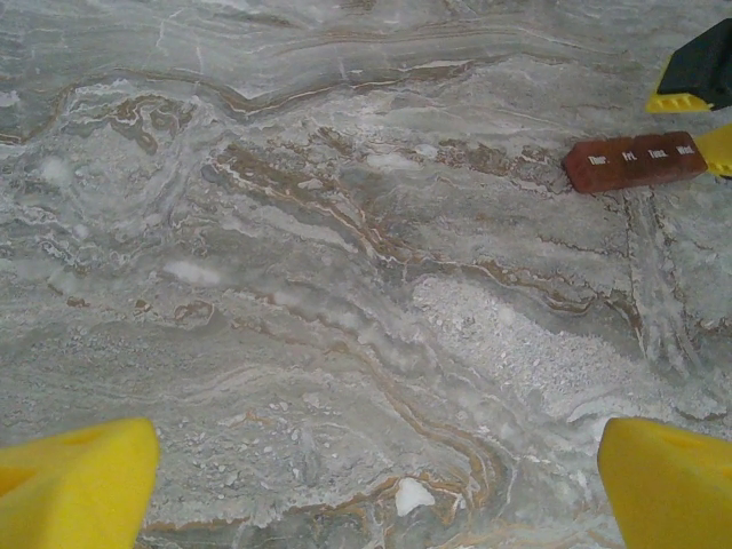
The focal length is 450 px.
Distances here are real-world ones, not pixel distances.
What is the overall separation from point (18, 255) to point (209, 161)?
123 millimetres

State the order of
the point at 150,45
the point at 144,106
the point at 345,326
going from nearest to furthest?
the point at 345,326 → the point at 144,106 → the point at 150,45

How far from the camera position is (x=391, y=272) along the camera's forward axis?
0.964 feet

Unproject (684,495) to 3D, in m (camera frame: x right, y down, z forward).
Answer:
(0.050, 0.035, 0.070)

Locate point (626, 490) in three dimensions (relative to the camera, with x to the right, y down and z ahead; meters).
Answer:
(0.049, 0.042, 0.086)

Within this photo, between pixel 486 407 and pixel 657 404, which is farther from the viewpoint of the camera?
pixel 657 404

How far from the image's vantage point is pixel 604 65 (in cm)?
41.7

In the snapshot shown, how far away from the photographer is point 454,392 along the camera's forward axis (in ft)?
0.889

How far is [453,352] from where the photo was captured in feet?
0.921

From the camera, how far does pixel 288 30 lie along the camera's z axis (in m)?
0.360

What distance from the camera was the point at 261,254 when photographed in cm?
28.2

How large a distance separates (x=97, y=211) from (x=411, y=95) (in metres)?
0.240

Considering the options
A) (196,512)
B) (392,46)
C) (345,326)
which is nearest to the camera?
(196,512)

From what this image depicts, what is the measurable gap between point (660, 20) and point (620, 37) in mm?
68

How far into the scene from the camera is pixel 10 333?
238mm

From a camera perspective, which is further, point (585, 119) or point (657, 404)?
point (585, 119)

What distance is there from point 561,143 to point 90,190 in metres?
0.347

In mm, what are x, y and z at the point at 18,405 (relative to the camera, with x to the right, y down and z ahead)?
(-180, 66, 226)

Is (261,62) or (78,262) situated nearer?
(78,262)

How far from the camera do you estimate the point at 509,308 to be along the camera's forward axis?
0.984ft

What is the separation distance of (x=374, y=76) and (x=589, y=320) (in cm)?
24.6

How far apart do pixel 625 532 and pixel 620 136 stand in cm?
38.0

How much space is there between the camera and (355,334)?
10.76 inches
